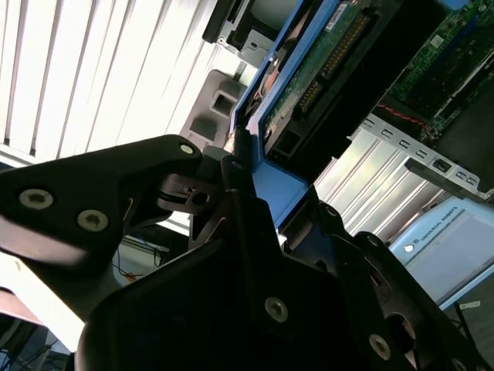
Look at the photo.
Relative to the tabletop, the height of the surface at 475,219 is 0.034 m.
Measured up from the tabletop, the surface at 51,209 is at 0.388 m.
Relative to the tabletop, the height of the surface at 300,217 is 0.334 m.
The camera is 0.440 m above the tabletop.
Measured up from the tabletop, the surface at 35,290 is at 0.397 m.
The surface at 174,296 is 0.398 m above the tabletop.
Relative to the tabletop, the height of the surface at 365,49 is 0.324 m.
